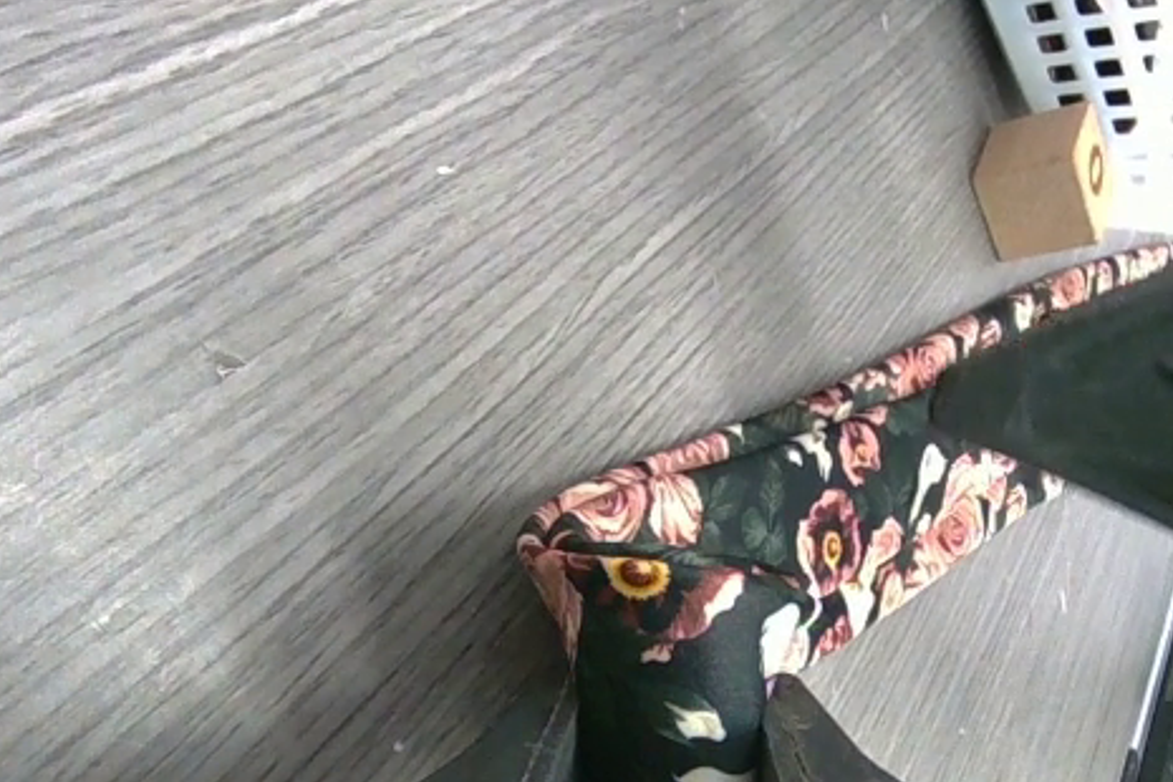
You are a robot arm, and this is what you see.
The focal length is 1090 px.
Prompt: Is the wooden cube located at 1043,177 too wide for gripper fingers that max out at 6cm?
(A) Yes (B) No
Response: (B) No

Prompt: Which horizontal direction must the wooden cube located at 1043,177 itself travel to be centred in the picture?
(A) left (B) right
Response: (A) left

